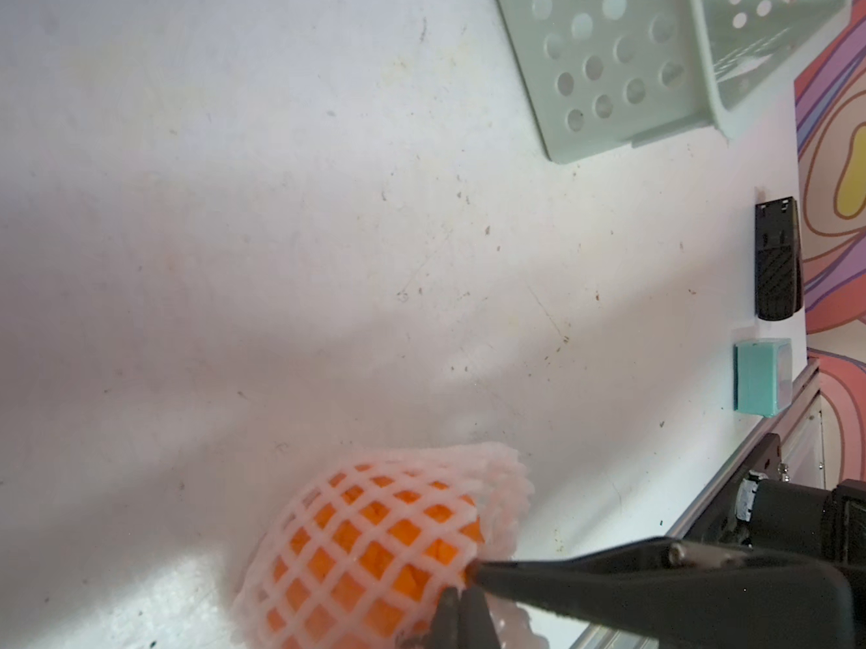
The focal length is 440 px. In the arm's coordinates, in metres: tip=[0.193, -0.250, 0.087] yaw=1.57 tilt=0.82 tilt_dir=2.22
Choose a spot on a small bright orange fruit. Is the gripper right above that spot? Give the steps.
Small bright orange fruit: at (383, 569)
Where the gripper would land: (425, 591)
Error right in the image ~ -0.007 m
Error up in the image ~ 0.004 m
Image right, in the arm's axes = (cos(yaw), sin(yaw)) = (cos(1.57), sin(1.57)) = (0.001, 1.000)
Image up, in the arm's axes = (-sin(yaw), cos(yaw)) = (-1.000, 0.001)
Move = error right * image right + error up * image up = -0.007 * (0.001, 1.000) + 0.004 * (-1.000, 0.001) = (-0.004, -0.007) m
Goal = tip + move = (0.193, -0.250) + (-0.004, -0.007) = (0.189, -0.257) m
Distance to move = sqrt((-0.004)**2 + (-0.007)**2) = 0.008 m
Lined up (within 0.02 m)? 0.008 < 0.02, so yes
